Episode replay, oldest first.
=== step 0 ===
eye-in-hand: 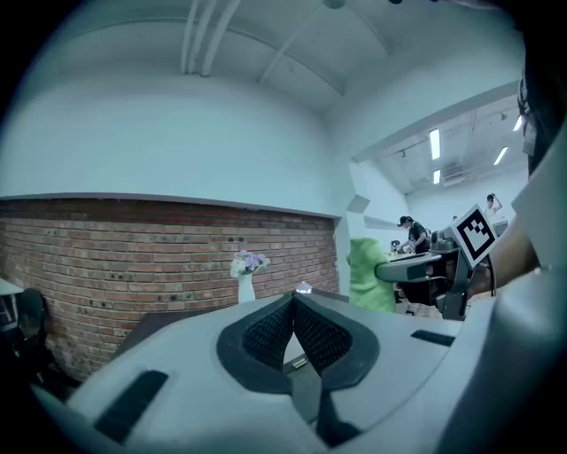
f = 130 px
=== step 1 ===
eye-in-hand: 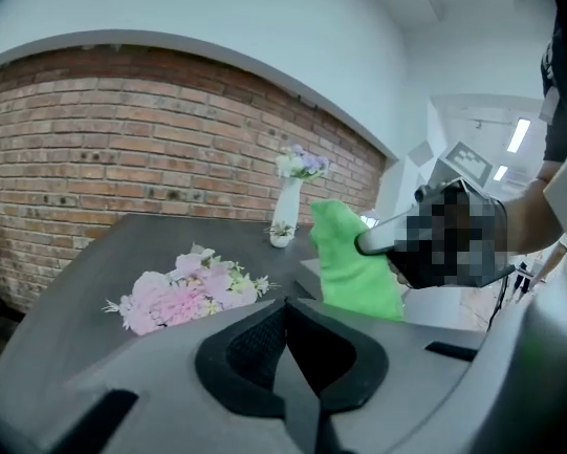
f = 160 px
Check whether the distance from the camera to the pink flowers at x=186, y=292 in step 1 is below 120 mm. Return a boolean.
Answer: false
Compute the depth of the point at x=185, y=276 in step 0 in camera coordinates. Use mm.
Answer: In camera coordinates, the point at x=185, y=276 in step 0 has a depth of 666 mm.
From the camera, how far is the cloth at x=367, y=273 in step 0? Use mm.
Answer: From the lens, the cloth at x=367, y=273 in step 0 is about 200 mm away.
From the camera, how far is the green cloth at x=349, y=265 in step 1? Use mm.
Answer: The z-distance from the camera to the green cloth at x=349, y=265 in step 1 is 159 mm.
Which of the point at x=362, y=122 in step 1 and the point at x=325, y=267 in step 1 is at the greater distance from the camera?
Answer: Comparing the point at x=325, y=267 in step 1 and the point at x=362, y=122 in step 1, the more distant object is the point at x=362, y=122 in step 1.
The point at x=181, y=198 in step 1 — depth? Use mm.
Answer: The range from the camera to the point at x=181, y=198 in step 1 is 574 mm.
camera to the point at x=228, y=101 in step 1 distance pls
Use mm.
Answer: Along the camera's viewing axis, the point at x=228, y=101 in step 1 is 535 mm out.
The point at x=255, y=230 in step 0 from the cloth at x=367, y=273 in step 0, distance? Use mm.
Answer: The distance from the point at x=255, y=230 in step 0 to the cloth at x=367, y=273 in step 0 is 874 mm.
